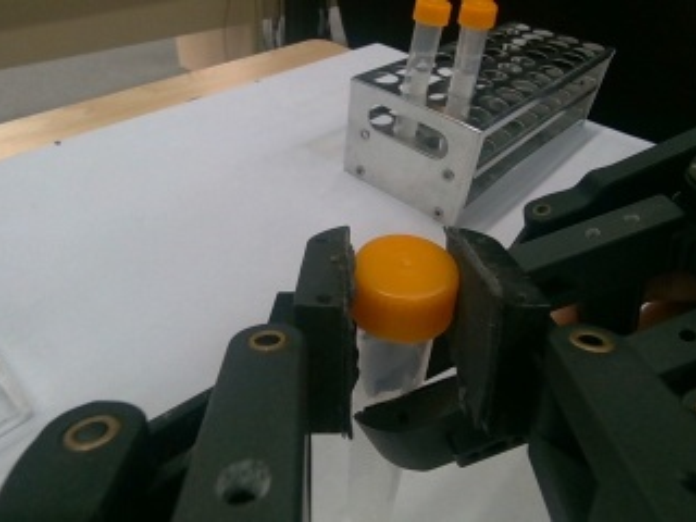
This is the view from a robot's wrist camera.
closer one? pixel x=364, y=66 / pixel x=475, y=183
pixel x=475, y=183
Pixel x=592, y=216: less than 2.4 inches from camera? Write 1 for yes and 0 for no.
0
Would you say pixel x=649, y=153 is behind pixel x=131, y=38, depth-wise, from the camera's view? Write 1 for yes and 0 for no.
0
Does pixel x=373, y=107 sit beyond the 10 inches mark from the camera? Write 1 for yes and 0 for no.
1
depth of pixel x=75, y=68
82.4 inches
So how far is pixel x=131, y=38 from pixel x=364, y=66?
49.2 inches
